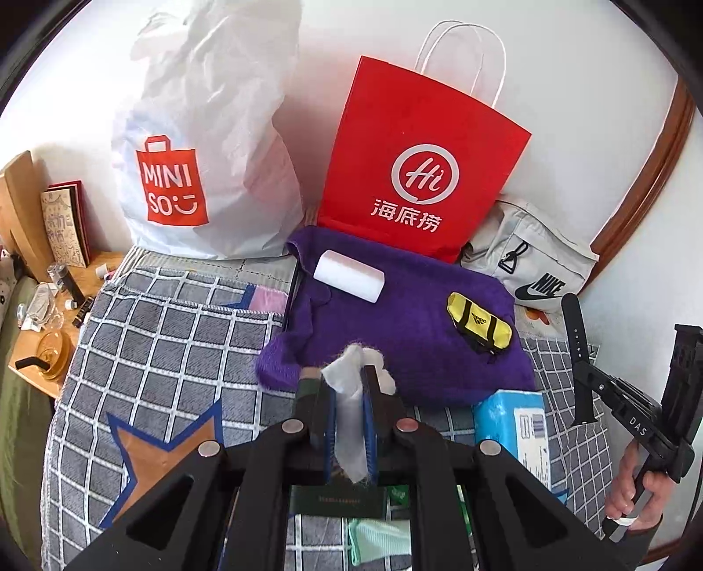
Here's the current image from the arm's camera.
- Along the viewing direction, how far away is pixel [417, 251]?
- It's 39 centimeters away.
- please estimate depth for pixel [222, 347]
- 26 centimeters from the camera.
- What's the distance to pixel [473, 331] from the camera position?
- Maybe 34 centimeters.
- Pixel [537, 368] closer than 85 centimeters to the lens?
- yes
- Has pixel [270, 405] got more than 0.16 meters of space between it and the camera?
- yes
